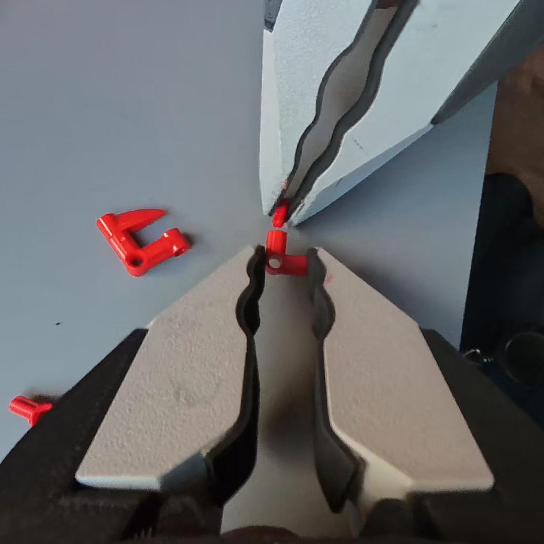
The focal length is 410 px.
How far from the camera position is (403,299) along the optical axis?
0.17 meters

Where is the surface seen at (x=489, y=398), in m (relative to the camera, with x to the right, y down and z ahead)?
(0.042, 0.025, 0.075)

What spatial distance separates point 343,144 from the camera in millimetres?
138

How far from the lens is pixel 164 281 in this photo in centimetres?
15.1

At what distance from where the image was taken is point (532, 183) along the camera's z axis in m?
1.21

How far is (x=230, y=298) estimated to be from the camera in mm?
105

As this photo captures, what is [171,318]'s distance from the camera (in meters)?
0.10

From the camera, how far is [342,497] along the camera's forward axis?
7.4 cm

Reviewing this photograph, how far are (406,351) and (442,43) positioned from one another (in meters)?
0.09

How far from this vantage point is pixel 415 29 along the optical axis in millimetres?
121

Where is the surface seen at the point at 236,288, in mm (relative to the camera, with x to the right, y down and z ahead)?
(-9, 5, 109)

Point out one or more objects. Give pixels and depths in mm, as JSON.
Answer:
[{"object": "grey table", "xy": [14, 146], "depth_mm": 154}]
